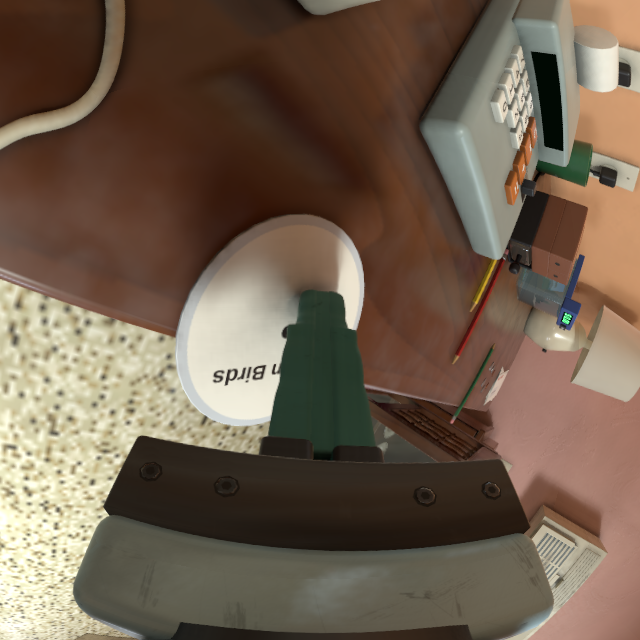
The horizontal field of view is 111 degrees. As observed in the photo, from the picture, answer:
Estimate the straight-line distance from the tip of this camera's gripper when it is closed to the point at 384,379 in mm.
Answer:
139

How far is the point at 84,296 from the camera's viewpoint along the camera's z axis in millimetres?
93

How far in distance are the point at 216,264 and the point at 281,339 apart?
2.28 inches

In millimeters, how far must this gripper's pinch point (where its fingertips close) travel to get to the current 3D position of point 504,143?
187

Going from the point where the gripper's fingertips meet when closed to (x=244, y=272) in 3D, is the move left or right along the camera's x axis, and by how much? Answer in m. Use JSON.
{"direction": "left", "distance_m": 0.032}

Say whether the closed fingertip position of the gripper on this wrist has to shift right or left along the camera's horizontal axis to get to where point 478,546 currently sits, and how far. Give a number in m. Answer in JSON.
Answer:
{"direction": "right", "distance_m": 0.027}

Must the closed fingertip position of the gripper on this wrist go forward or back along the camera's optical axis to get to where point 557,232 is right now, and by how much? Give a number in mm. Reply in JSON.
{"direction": "forward", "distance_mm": 168}

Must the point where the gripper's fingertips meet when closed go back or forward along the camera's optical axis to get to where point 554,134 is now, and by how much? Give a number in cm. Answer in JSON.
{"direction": "forward", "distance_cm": 6.3}

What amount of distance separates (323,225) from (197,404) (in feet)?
0.344

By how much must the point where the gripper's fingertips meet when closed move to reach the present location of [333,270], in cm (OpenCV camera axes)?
(0.7, -1.9, 0.6)

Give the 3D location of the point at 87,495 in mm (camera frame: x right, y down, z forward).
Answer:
(-864, 652, 891)

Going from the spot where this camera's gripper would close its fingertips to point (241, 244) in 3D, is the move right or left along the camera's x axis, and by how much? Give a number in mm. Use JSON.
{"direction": "left", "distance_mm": 32}

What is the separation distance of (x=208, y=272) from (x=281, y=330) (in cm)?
5.4

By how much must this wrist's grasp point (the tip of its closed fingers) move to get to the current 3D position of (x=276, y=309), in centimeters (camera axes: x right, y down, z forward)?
(-2.1, 0.2, -1.1)

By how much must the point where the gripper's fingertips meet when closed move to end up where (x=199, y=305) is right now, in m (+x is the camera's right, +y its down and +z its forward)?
(-0.049, 0.001, -0.042)

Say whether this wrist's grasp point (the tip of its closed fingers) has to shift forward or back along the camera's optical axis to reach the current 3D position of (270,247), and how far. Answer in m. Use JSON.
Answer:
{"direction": "back", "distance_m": 0.029}

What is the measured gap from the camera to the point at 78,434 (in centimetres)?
81.0

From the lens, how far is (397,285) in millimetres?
231

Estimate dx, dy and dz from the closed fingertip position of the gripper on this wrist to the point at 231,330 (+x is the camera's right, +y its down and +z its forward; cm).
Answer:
(-4.0, 1.2, -2.5)

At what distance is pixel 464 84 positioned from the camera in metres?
0.156
